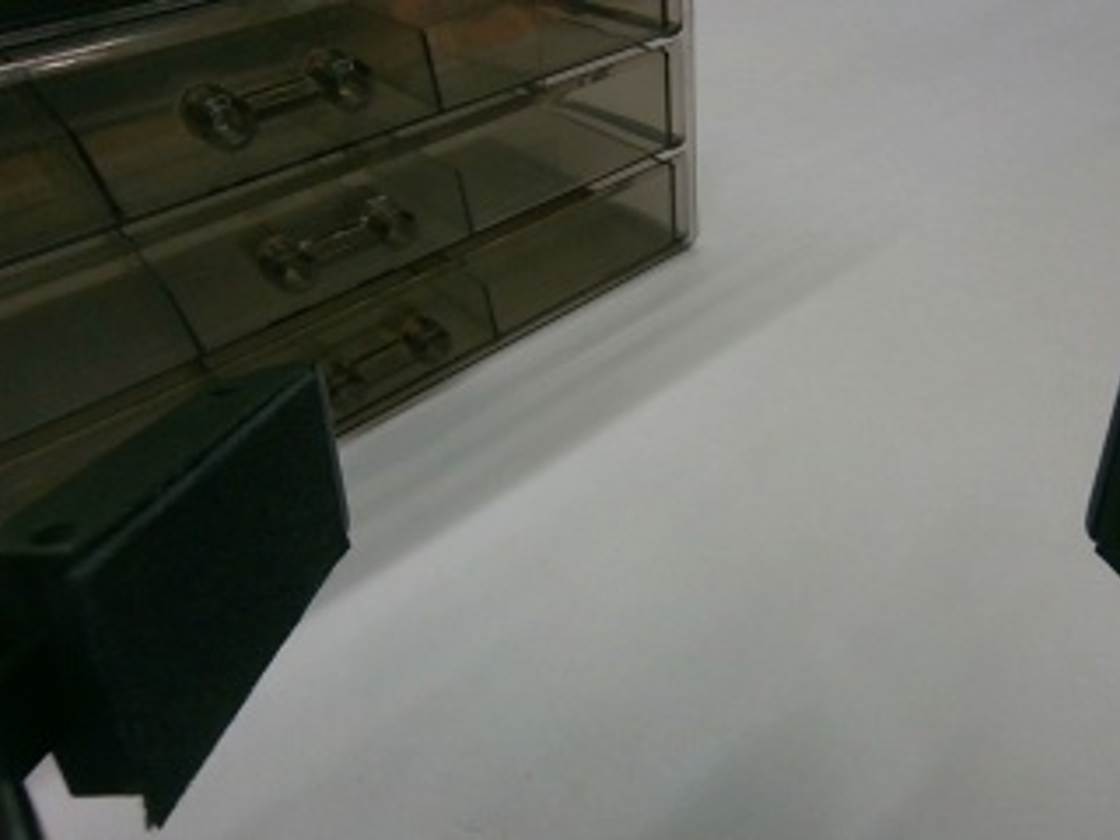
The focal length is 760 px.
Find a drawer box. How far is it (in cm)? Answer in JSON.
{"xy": [267, 250], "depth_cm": 16.7}
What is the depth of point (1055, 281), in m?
0.242
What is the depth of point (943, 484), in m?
0.183
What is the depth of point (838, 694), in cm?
14.5
